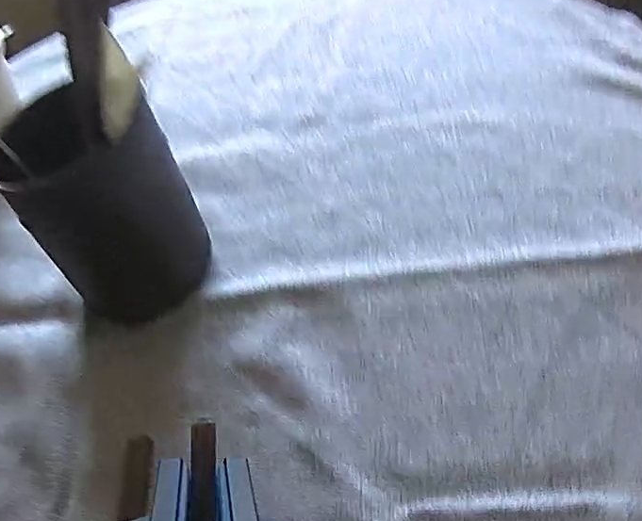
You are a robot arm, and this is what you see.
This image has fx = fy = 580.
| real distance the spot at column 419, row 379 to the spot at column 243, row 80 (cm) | 25.9 |
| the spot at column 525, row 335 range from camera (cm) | 24.2 |
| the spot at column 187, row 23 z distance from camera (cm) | 48.2 |
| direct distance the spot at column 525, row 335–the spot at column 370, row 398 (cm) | 7.4 |
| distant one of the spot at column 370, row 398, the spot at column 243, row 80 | spot at column 243, row 80 |
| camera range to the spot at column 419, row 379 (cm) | 23.7 |
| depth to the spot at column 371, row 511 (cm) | 20.5 |
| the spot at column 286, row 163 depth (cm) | 33.4 |
